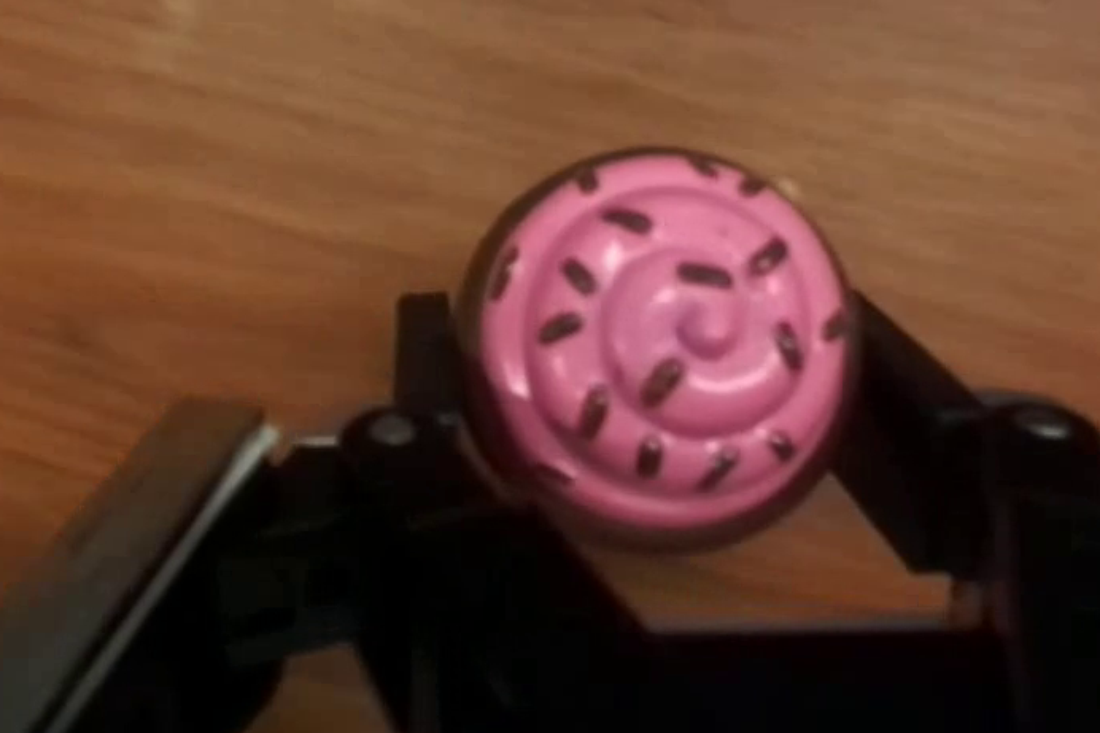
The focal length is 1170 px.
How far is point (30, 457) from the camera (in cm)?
20.5
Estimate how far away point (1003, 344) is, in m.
0.211
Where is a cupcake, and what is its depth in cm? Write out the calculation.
Location: (666, 334)
Edges: (641, 151), (674, 544)
Span in the image = √((674 - 641)² + (544 - 151)²) = 394 px
Real span ≈ 4.6 cm
Distance = focal length × real span / span in the image = 1170 × 4.6 / 394 = 13.7 cm
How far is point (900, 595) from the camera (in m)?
0.210
